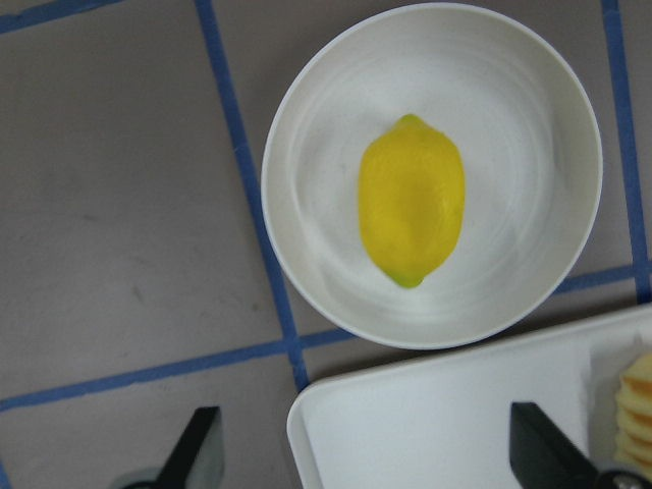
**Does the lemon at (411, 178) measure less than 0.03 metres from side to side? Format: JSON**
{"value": false}

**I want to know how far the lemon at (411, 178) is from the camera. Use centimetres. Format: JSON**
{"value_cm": 23.6}

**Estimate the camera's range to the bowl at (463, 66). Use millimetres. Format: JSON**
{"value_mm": 278}

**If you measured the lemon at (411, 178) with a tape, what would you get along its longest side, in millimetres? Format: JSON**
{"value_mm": 105}

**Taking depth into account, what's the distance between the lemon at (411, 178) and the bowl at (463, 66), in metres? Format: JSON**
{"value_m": 0.092}

